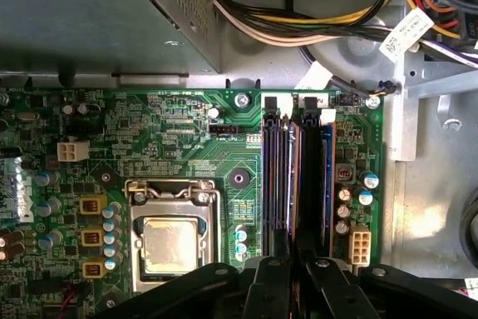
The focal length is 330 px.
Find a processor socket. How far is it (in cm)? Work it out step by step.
Position in the image: (174, 212)
Edges: (130, 236), (219, 229)
Span in pixels = √((219 − 130)² + (236 − 229)²) = 89 px
Real span ≈ 5.0 cm
Depth = focal length × real span / span in pixels = 330 × 5.0 / 89 = 18.5 cm
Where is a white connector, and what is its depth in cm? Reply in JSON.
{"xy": [75, 152], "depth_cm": 17.3}
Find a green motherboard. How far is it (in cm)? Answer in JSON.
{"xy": [93, 158], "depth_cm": 18.3}
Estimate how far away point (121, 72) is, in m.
0.18
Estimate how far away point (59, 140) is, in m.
0.18
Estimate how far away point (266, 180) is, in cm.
15.3
